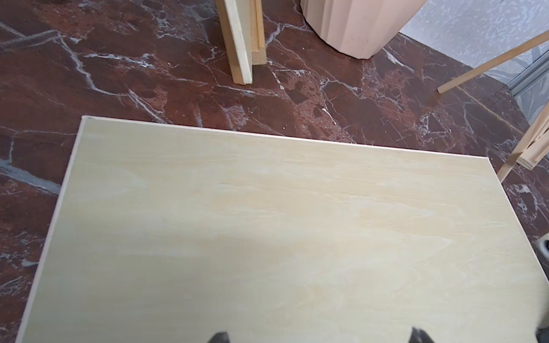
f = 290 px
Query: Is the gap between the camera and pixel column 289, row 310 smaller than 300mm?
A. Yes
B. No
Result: A
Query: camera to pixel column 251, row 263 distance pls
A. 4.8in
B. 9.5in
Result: B
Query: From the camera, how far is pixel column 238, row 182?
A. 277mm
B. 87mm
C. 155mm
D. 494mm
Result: A
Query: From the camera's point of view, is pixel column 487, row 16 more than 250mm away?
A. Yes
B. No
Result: A
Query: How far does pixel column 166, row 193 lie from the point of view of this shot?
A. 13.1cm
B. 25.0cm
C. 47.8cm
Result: B
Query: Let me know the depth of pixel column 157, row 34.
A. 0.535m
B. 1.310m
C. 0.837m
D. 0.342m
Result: D
